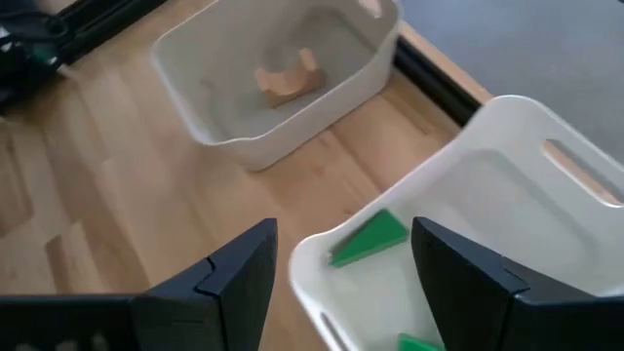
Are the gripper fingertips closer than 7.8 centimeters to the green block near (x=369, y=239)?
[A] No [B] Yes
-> A
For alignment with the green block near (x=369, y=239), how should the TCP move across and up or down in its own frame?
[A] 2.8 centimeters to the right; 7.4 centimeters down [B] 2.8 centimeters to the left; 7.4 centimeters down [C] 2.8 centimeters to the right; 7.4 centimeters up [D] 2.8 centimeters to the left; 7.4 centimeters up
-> A
